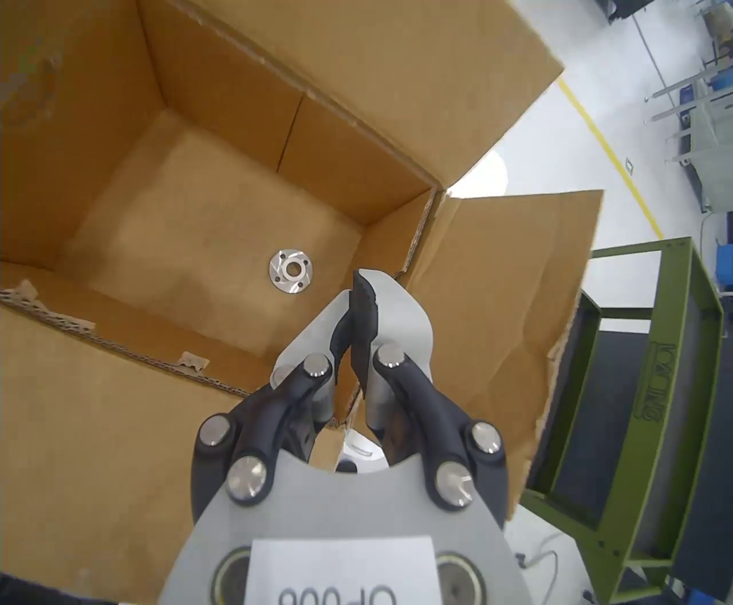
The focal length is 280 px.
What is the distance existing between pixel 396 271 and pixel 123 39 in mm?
304

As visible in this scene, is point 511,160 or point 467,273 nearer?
point 467,273

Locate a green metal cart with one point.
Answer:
(652, 367)

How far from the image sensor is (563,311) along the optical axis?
152 millimetres

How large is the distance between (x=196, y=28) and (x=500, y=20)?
0.215m

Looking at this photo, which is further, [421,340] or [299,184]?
[299,184]

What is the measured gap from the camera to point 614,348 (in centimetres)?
100.4

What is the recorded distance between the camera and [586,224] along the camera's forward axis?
16.6cm

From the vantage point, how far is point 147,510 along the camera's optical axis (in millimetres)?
146

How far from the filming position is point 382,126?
0.730ft

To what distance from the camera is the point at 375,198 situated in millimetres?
319

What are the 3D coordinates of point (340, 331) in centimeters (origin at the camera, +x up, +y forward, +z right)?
(-1.5, 11.0, -0.6)

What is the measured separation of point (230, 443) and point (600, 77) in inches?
106.03

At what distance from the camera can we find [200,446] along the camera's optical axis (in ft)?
0.221

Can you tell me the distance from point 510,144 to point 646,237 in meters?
1.506

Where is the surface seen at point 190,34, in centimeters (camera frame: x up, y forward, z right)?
(19.9, 19.5, -12.4)

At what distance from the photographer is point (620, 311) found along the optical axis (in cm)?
91.7
